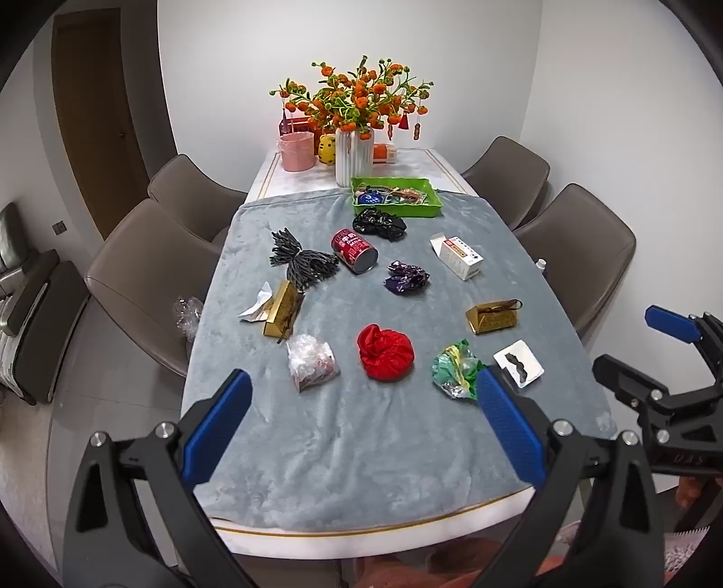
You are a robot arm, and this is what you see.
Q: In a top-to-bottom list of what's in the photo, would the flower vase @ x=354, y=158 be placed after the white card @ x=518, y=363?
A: no
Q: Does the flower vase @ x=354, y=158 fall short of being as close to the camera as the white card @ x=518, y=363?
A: yes
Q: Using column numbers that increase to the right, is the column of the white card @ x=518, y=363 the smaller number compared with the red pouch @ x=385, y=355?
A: no
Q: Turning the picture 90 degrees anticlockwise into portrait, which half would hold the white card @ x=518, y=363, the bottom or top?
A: top
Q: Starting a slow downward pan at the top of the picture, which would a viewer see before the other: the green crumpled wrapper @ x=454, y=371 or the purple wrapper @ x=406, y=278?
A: the purple wrapper
